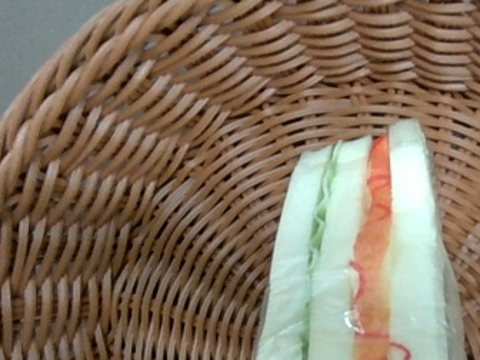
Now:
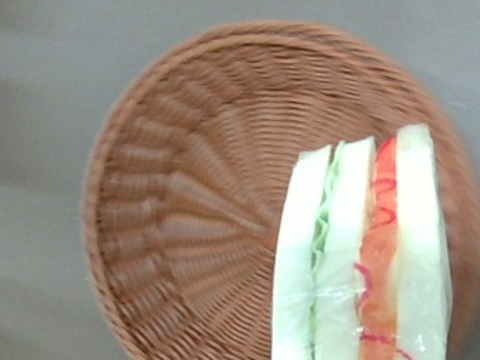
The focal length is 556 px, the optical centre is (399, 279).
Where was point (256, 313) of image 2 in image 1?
out of view
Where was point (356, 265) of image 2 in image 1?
moved
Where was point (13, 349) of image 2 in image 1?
out of view
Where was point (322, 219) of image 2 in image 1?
moved
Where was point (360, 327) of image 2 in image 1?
moved
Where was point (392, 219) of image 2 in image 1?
moved
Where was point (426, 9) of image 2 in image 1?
out of view
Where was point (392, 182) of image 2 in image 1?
moved
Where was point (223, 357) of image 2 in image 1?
out of view
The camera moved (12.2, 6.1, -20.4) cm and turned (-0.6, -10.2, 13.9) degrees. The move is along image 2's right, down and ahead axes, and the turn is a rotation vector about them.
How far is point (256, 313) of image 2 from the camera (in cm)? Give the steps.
In image 1: out of view, so can't triangulate
Estimated depth ≈ 43.8 cm
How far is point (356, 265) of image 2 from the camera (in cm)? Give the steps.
In image 1: it moved, so can't triangulate
Estimated depth ≈ 15.5 cm
